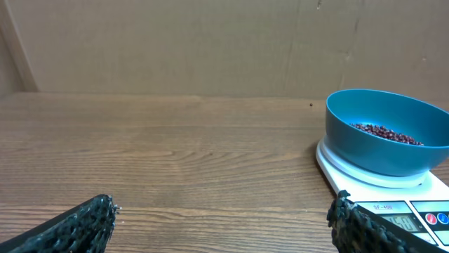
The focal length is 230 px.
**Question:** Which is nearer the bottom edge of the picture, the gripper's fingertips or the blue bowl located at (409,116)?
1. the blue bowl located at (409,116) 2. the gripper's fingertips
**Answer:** 2. the gripper's fingertips

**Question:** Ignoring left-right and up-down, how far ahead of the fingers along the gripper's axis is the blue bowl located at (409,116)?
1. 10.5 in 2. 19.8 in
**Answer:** 1. 10.5 in

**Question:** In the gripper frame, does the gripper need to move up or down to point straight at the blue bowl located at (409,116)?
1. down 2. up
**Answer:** 1. down

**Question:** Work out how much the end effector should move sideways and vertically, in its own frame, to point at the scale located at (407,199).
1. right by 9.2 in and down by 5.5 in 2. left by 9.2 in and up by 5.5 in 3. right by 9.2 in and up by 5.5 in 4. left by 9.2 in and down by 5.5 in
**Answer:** 1. right by 9.2 in and down by 5.5 in

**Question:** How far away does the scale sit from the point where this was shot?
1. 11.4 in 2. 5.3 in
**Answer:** 1. 11.4 in

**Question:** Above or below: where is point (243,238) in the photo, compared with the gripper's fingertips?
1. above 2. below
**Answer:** 2. below

